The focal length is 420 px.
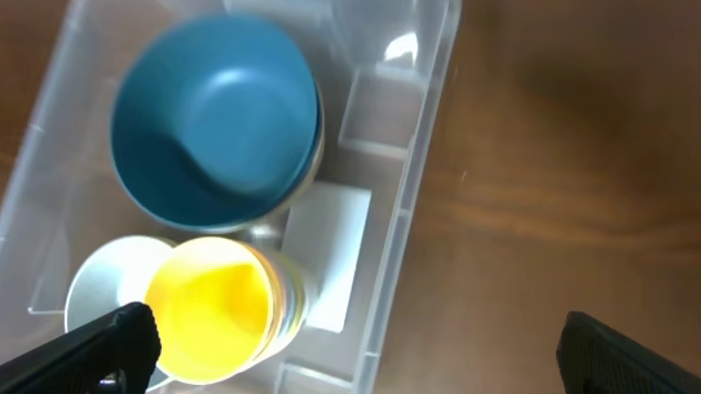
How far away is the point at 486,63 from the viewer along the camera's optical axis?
38.0 centimetres

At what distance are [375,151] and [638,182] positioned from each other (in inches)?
8.69

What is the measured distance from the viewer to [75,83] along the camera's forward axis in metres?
0.308

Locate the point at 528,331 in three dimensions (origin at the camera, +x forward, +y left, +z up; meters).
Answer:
(0.342, -0.145, -0.109)

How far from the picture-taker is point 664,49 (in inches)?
13.95

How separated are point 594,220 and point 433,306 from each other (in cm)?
15.1

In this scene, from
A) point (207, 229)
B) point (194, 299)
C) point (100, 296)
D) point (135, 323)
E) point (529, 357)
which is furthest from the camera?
point (100, 296)

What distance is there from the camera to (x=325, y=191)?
384 mm

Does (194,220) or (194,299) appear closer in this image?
(194,299)

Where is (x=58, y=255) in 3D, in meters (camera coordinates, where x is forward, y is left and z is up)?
(0.336, 0.234, -0.047)

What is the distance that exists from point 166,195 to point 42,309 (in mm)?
131

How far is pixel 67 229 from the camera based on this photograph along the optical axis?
0.336 meters

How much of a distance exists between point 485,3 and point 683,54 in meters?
0.173

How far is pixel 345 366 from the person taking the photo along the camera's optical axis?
1.191 ft

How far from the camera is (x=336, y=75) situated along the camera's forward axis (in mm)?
399

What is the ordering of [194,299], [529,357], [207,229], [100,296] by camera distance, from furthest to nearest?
1. [100,296]
2. [529,357]
3. [207,229]
4. [194,299]

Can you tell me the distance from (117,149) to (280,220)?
146 mm

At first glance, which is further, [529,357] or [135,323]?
[529,357]

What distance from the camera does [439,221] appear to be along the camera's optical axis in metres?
0.368

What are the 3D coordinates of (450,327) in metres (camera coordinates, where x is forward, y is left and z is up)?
(0.353, -0.084, -0.109)

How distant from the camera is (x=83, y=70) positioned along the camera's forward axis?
0.311m

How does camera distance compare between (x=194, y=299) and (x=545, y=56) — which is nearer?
(x=194, y=299)

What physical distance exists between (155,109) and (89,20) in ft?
0.257
